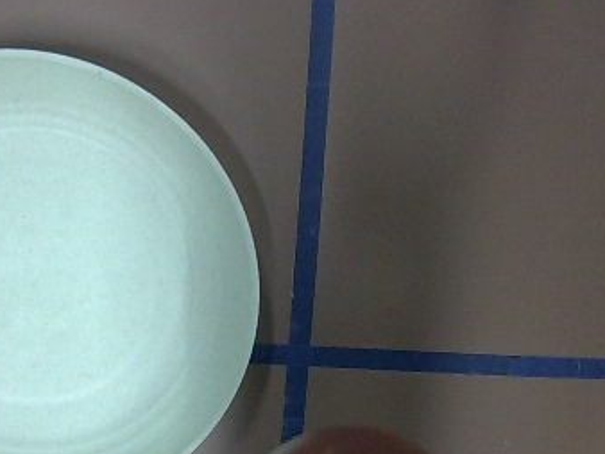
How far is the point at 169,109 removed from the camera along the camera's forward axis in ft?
1.097

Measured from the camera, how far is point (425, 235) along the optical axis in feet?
1.234

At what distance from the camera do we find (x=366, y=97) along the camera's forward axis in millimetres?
366

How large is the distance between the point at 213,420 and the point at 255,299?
5.7cm

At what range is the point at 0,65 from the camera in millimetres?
332

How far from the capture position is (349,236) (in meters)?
0.374

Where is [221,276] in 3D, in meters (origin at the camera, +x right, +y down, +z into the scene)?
(-0.036, 0.022, 0.360)

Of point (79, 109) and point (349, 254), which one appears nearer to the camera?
point (79, 109)

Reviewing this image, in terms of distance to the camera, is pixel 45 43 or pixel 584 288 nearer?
pixel 45 43

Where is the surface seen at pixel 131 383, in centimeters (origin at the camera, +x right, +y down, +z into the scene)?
(-7.8, 7.2, 37.3)

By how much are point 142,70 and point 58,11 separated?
0.043m

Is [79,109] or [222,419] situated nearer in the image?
[79,109]

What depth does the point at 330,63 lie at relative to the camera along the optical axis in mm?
363

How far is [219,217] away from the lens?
1.157 feet

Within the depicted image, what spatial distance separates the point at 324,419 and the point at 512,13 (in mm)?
200

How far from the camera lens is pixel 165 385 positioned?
37.2 centimetres

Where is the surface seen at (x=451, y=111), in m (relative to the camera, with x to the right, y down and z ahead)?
(0.065, -0.051, 0.369)

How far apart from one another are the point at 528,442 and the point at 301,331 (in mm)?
122

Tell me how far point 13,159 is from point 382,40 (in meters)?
0.167

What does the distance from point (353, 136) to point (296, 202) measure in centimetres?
3.8

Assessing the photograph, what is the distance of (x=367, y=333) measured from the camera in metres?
0.381
